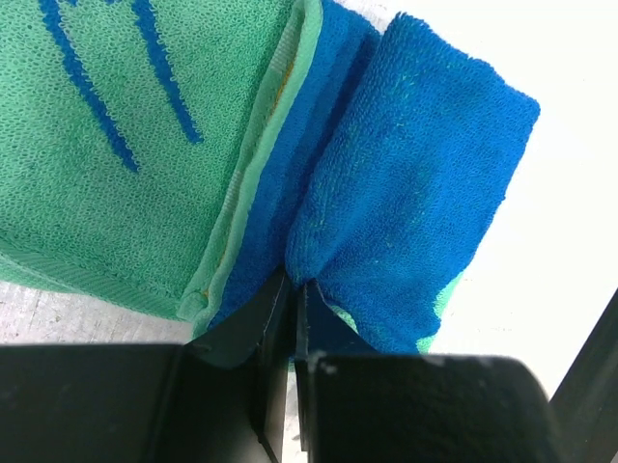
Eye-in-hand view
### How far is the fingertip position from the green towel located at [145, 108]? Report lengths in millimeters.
About 79 millimeters from the green towel located at [145, 108].

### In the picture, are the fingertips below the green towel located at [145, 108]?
Yes.

